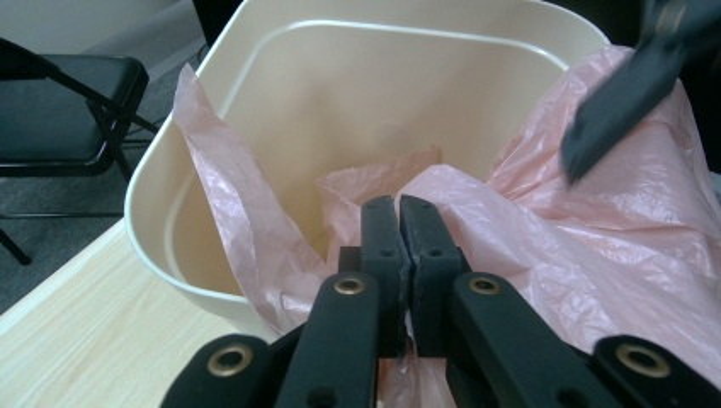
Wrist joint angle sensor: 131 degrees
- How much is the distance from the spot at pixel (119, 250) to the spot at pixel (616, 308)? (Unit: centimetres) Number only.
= 47.6
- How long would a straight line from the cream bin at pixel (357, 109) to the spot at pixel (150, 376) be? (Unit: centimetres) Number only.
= 31.9
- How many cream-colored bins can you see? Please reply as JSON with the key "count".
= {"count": 1}
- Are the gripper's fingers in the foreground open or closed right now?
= Closed, or nearly so
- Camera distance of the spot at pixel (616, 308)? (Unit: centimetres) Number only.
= 8.3
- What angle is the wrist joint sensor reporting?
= 131 degrees
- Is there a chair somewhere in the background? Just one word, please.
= Yes
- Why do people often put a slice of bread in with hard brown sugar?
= The sugar absorbs moisture from the bread and becomes soft again.
